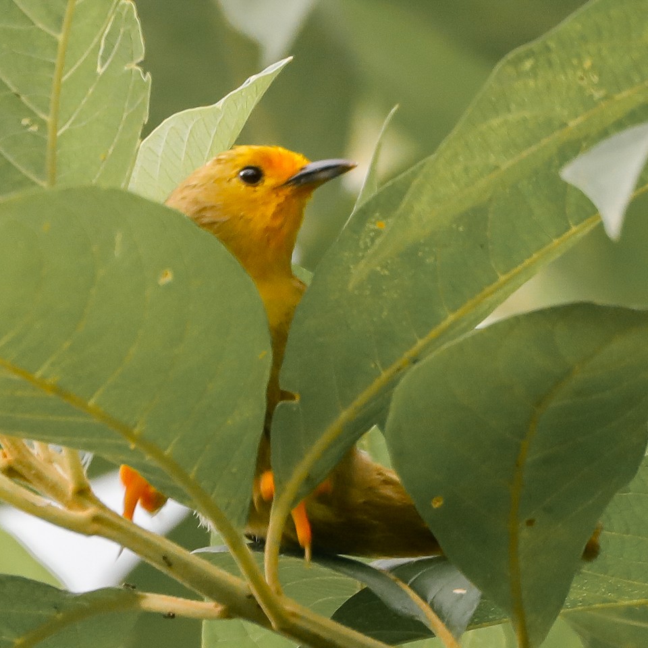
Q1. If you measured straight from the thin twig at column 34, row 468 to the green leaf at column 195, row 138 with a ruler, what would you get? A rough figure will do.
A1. 8 centimetres

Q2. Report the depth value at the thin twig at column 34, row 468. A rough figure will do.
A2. 28 centimetres

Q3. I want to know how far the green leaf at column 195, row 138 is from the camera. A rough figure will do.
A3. 32 centimetres

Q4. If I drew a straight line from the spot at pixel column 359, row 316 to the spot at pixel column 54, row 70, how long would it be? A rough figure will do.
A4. 7 centimetres

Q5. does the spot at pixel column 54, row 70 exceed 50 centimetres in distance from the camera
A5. Nope

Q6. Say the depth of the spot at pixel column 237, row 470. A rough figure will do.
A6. 26 centimetres

